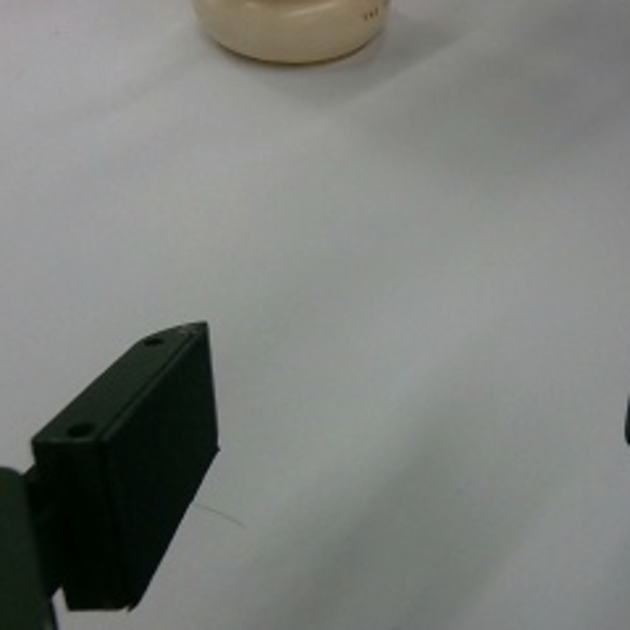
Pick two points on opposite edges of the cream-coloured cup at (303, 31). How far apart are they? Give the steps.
Physical size ~ 8.4 cm
Opposite edges: (208, 31), (376, 31)
Size in the image = 376 - 208 = 168 px
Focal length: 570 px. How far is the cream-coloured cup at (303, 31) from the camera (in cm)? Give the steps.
Depth = focal length * physical size / size in the image = 570 * 8.4 / 168 = 28.5 cm
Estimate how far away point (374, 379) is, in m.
0.186
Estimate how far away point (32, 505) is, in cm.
6.6
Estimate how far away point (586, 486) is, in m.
0.168
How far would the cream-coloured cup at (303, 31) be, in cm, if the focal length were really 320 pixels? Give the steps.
Depth = focal length * physical size / size in the image = 320 * 8.4 / 168 = 16.0 cm
